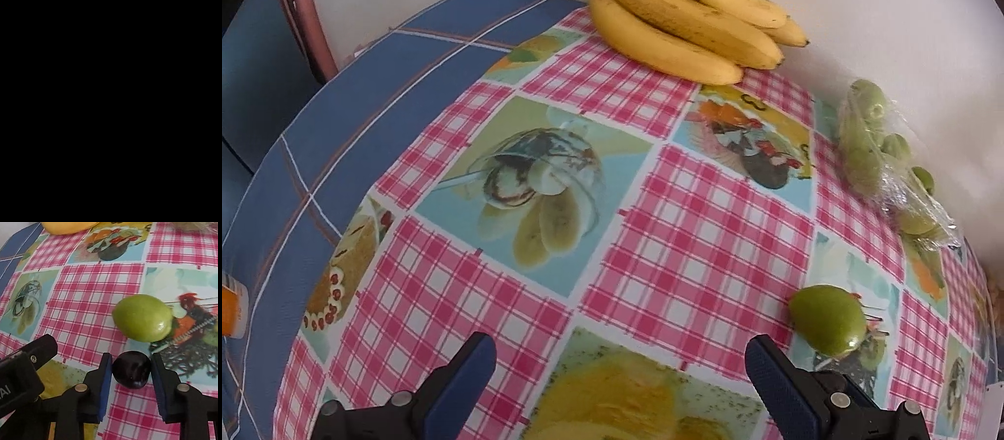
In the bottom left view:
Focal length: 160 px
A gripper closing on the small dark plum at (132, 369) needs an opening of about 28 millimeters.
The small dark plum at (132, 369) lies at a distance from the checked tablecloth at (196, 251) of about 150 millimeters.
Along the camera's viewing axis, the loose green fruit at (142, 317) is 120 millimeters out.
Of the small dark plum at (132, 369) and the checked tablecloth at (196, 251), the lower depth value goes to the small dark plum.
